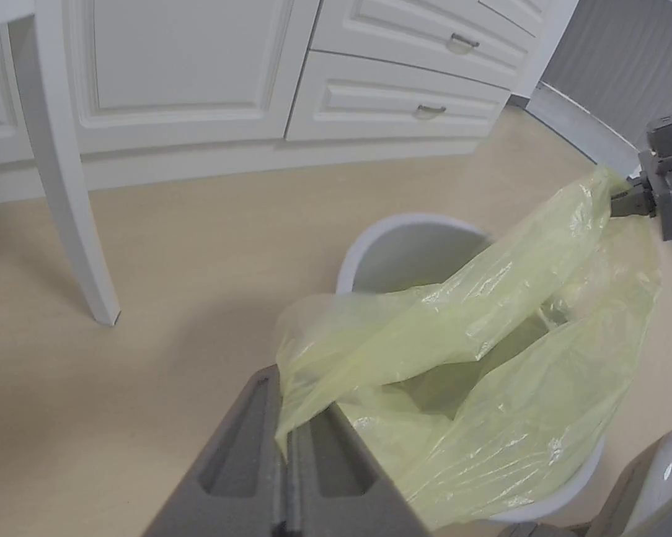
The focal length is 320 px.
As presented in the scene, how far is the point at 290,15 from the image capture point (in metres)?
0.38

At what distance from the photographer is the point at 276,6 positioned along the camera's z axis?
0.36m

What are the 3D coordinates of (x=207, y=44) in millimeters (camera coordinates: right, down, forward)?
(-174, -310, 355)

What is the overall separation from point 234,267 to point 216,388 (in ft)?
0.60

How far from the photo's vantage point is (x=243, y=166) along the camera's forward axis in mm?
588

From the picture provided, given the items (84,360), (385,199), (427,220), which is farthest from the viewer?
(385,199)

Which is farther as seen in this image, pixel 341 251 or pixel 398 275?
pixel 341 251

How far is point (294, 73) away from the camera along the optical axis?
0.47m

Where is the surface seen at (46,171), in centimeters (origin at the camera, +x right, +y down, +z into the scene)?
(-20.7, -6.2, 16.6)

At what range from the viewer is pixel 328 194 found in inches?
25.68

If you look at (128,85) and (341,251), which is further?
(341,251)

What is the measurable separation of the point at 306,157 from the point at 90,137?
1.402 feet

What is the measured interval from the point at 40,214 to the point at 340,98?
0.57 m

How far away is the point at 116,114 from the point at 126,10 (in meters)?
0.15

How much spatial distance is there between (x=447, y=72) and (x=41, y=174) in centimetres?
79.7

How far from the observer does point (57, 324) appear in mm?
309

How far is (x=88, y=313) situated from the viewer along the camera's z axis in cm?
33.5

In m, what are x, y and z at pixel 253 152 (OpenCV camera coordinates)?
(-0.156, -0.220, 0.572)

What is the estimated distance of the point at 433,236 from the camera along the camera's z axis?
0.924ft

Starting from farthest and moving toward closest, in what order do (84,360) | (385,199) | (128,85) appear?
(385,199) → (128,85) → (84,360)

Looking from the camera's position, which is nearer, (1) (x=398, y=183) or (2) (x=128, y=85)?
(2) (x=128, y=85)

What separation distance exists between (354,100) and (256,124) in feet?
0.69

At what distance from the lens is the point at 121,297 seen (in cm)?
36.6
